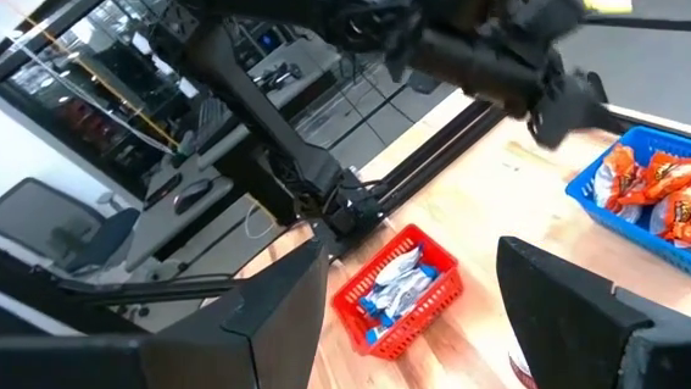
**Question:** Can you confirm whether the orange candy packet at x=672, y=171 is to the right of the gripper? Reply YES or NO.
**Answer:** YES

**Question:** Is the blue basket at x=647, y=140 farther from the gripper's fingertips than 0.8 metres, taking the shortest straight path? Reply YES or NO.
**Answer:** NO

